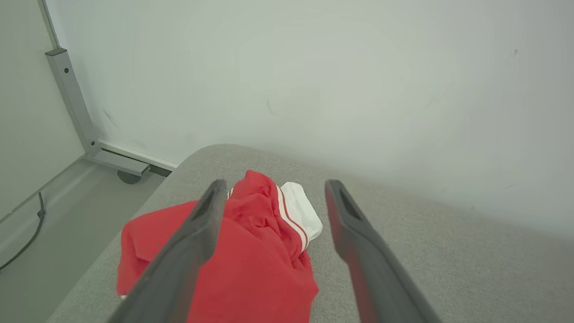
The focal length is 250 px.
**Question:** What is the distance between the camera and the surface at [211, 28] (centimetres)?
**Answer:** The surface at [211, 28] sits about 45.0cm away.

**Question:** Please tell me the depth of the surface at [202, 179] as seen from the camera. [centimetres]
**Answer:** 35.8cm, roughly.

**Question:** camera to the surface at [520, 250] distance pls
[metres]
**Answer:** It's about 0.360m away.

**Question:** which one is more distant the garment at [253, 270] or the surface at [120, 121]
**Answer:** the surface at [120, 121]

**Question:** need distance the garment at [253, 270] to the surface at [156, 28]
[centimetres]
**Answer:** Estimated: 49.7cm.

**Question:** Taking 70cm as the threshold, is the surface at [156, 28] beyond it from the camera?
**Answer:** No

